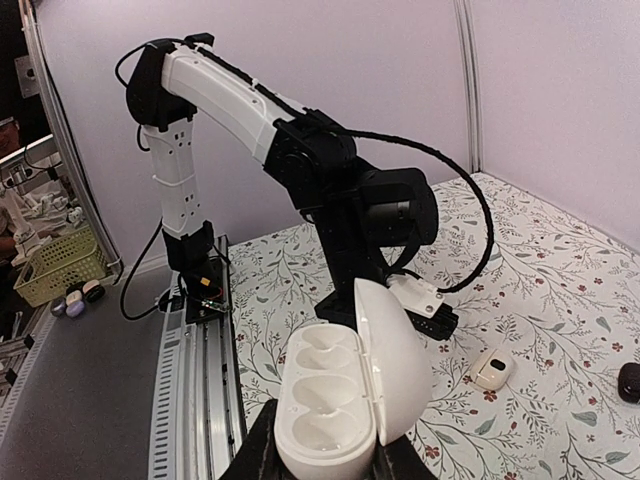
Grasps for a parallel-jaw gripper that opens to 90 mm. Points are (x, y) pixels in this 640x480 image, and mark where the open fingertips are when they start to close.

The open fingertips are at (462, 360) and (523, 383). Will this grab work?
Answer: Yes

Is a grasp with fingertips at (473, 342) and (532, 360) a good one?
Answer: No

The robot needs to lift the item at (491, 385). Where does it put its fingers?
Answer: [[465, 359], [518, 387]]

